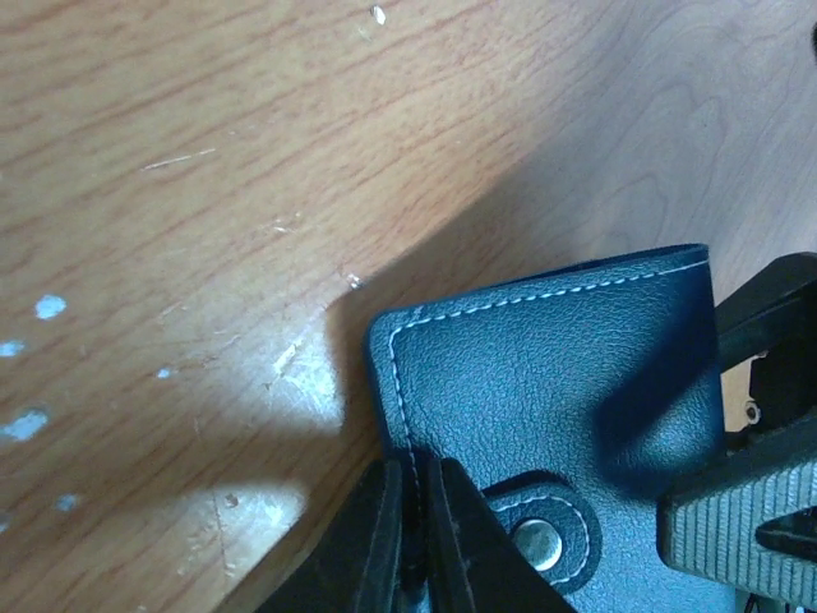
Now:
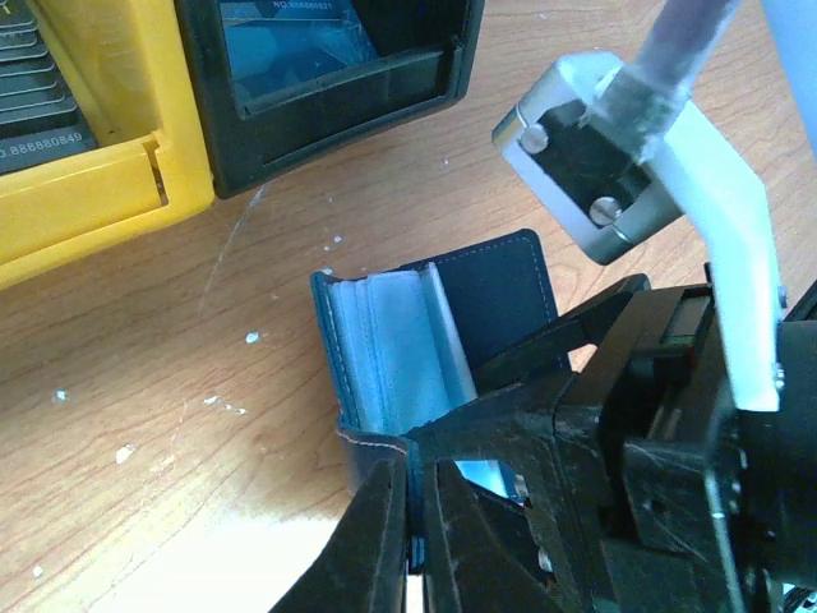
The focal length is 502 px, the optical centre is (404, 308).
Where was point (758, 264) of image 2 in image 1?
out of view
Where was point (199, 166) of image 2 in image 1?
out of view
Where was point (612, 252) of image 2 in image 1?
moved
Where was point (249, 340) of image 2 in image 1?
out of view
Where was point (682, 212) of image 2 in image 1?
moved
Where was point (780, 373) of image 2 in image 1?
out of view
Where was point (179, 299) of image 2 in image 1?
out of view
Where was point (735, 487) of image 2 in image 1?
out of view
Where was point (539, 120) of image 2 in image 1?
moved
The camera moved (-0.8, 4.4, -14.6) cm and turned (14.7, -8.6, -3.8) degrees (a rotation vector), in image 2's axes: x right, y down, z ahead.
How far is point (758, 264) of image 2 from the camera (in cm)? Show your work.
Same point in image 1: out of view, so can't triangulate
Estimated depth ≈ 9.0 cm
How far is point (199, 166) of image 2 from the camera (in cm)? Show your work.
Same point in image 1: out of view, so can't triangulate
Estimated depth ≈ 14.7 cm
